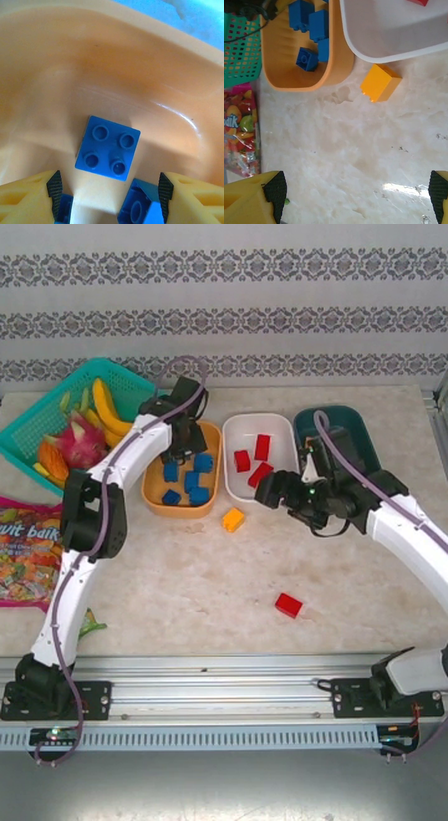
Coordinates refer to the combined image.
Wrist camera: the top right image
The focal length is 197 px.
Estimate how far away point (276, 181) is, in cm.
8.3
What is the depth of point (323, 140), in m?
0.355
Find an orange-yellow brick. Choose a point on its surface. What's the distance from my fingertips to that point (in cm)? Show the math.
Where the fingertips would meet: at (358, 180), depth ≈ 9.3 cm
Orange-yellow brick: at (380, 83), depth ≈ 24.2 cm
Ahead = object depth − fingertip depth = 24.2 − 9.3 = 14.9 cm
Right of the fingertips ≈ 2.9 cm
Down from the fingertips ≈ -6.5 cm
Distance = √(ahead² + right² + down²) = √(14.9² + 2.9² + (-6.5)²) = 16.5 cm
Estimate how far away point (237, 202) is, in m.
0.063
